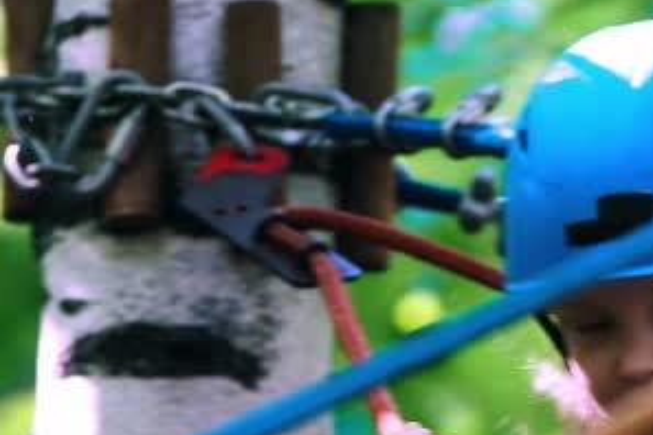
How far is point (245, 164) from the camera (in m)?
7.439
